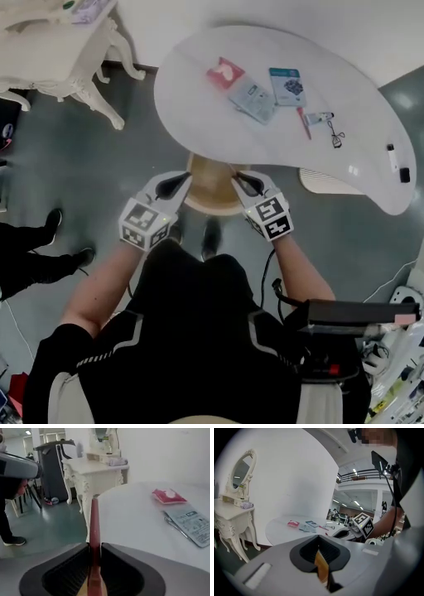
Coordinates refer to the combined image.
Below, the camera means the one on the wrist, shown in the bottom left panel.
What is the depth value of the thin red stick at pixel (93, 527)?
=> 5 in, roughly.
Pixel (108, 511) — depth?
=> 13 in or so.
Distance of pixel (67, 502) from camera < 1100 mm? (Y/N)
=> N
